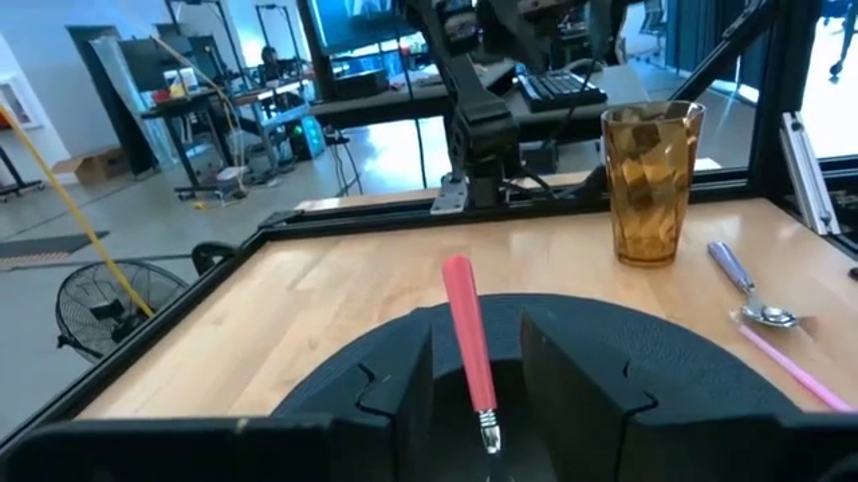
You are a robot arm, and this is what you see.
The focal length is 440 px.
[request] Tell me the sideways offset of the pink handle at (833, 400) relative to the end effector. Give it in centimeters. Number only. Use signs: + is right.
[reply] +25.2
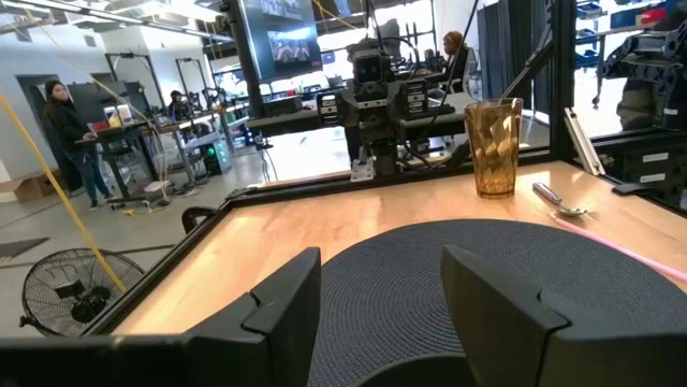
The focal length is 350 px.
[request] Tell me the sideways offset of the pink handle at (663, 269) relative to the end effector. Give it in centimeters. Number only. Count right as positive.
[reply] +31.7
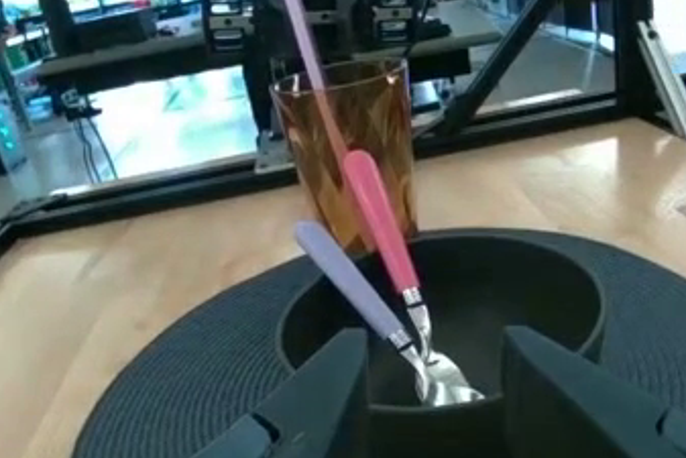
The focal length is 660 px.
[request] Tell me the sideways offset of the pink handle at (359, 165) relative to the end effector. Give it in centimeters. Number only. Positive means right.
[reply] -1.6
